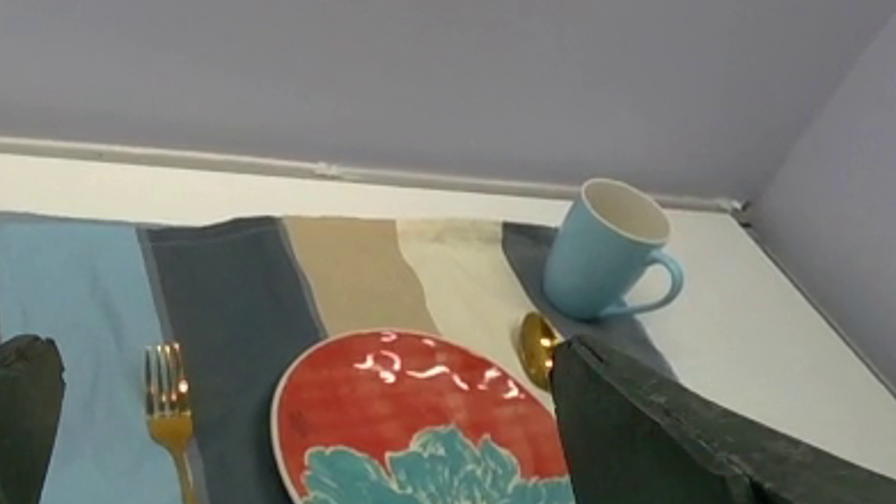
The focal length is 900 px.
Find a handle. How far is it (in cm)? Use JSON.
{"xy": [658, 257], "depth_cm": 72.8}
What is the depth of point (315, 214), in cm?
78.0
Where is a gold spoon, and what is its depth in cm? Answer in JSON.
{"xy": [530, 328], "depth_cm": 71.0}
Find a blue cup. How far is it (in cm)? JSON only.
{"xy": [612, 237], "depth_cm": 71.5}
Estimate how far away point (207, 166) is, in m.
0.792
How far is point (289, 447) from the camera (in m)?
0.547
